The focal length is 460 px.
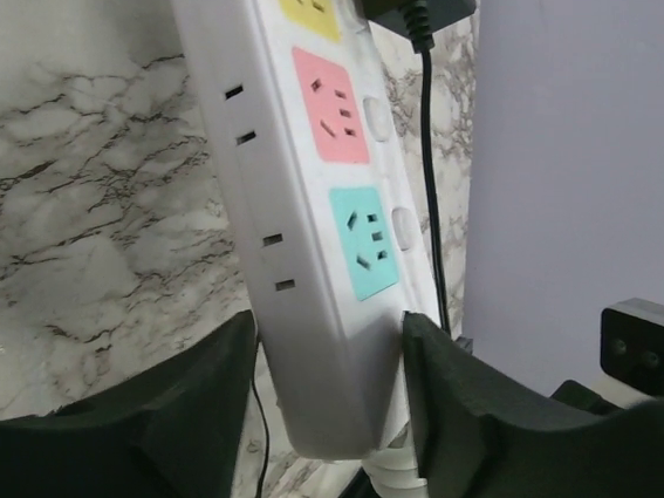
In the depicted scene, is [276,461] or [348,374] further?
[276,461]

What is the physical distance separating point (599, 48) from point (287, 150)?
599 millimetres

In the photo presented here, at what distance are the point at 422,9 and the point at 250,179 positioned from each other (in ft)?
0.324

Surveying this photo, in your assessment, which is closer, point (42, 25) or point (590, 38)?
point (42, 25)

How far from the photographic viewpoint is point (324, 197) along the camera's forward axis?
0.429ft

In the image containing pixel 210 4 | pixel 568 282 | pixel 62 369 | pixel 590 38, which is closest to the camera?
pixel 210 4

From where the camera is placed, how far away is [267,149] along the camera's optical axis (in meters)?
0.125

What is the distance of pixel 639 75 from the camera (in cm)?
54.5

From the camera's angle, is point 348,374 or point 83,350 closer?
point 348,374

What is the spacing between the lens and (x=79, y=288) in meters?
0.179

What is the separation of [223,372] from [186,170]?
131 millimetres

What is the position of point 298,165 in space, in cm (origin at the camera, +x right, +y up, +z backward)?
(-0.9, 2.2, -12.4)

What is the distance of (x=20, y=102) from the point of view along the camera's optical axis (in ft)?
0.510

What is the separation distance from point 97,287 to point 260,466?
17.2cm

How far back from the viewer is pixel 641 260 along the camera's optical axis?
0.590 meters

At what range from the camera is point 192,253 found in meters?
0.226

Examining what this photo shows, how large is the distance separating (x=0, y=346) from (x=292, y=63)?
135 millimetres

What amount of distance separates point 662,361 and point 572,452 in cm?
22.1

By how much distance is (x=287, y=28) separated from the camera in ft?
0.430

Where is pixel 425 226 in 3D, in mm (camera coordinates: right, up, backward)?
(105, 25, -513)

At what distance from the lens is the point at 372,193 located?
15.4cm

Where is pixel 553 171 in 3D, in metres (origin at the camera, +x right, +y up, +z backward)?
(0.304, 0.106, -0.619)

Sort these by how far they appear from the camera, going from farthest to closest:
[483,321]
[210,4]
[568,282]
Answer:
[483,321] → [568,282] → [210,4]
